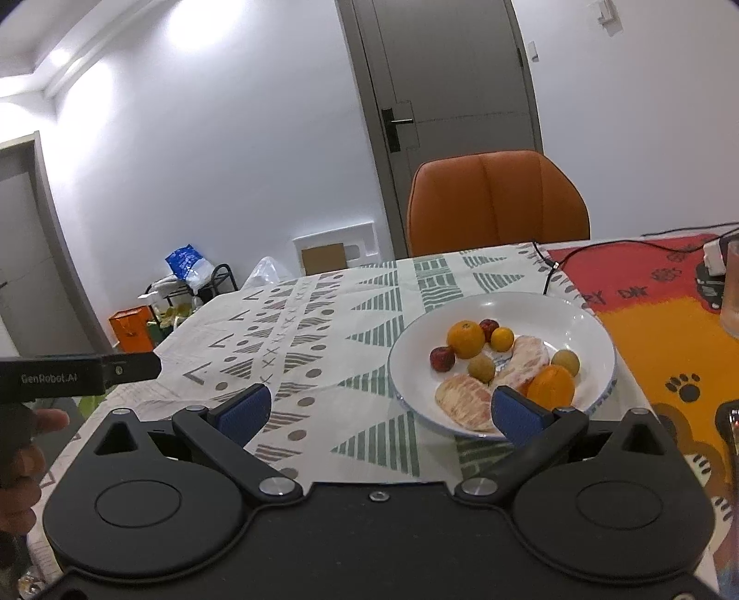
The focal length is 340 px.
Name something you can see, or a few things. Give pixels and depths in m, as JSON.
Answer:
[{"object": "plate", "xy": [596, 333], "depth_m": 0.274}]

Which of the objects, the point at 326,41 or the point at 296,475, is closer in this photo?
the point at 296,475

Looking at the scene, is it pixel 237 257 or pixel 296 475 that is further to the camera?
pixel 237 257

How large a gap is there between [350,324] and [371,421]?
0.591 feet

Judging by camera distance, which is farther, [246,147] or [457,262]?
[246,147]

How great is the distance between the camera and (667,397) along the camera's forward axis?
0.732 feet

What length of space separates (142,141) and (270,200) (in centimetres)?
103.5

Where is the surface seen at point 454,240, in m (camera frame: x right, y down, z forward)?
(0.180, -0.154, 0.804)

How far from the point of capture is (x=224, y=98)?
1.518 meters

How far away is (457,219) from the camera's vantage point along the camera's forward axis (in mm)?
810

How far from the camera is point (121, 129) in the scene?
1.580 metres

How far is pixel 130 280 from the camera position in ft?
6.779

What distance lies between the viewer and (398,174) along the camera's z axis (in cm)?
167.7

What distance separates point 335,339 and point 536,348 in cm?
24.2

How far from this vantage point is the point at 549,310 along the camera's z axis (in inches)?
13.02

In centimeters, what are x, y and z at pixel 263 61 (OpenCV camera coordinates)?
(-62.2, -130.1, 142.3)

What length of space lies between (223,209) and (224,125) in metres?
0.495

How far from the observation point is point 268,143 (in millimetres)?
1637
